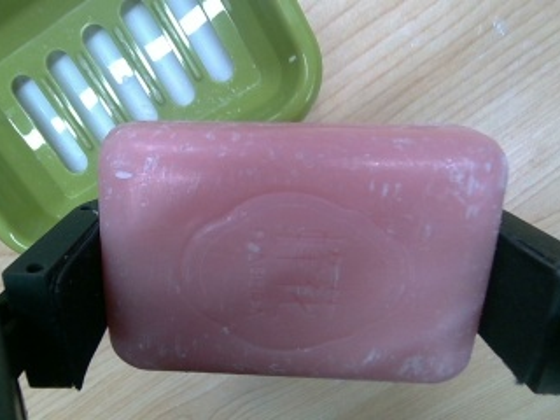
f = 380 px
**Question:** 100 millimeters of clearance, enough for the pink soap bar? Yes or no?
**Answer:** Yes.

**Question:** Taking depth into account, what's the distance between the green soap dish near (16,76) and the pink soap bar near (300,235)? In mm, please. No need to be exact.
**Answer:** 129 millimeters.

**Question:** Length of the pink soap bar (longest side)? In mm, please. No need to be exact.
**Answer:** 75 millimeters.

